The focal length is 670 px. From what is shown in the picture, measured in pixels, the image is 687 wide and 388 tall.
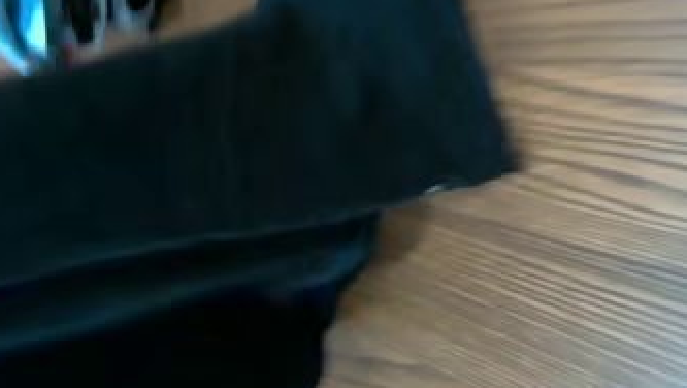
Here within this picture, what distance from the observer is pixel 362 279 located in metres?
0.387

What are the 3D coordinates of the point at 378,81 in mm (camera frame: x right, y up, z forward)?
(17, 52, 311)

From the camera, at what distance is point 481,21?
29.0 centimetres

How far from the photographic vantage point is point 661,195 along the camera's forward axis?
240mm

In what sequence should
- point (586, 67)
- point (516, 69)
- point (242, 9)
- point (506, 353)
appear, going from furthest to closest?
1. point (242, 9)
2. point (506, 353)
3. point (516, 69)
4. point (586, 67)

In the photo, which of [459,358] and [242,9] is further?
[242,9]

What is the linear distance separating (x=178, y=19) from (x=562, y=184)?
0.326m

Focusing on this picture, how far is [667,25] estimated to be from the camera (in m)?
0.227

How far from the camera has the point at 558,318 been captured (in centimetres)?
28.7

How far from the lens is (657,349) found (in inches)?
9.94

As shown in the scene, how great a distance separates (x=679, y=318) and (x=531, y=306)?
0.069 meters

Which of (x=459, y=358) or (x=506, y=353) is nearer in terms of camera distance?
(x=506, y=353)

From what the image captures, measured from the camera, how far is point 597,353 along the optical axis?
10.79 inches

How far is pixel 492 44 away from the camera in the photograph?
0.942ft

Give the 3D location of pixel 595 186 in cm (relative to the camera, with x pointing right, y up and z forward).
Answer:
(10.2, 0.3, 26.1)

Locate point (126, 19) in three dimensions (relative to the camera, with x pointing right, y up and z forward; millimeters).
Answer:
(-145, 119, 475)

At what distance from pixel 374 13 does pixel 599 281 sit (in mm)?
161

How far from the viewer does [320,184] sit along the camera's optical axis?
30.4 centimetres

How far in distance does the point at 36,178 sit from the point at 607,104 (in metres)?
0.221

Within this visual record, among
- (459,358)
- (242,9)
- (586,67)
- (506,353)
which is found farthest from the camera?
(242,9)

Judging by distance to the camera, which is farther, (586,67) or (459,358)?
(459,358)

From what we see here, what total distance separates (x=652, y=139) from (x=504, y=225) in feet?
0.271

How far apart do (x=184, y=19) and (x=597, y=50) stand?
0.322m
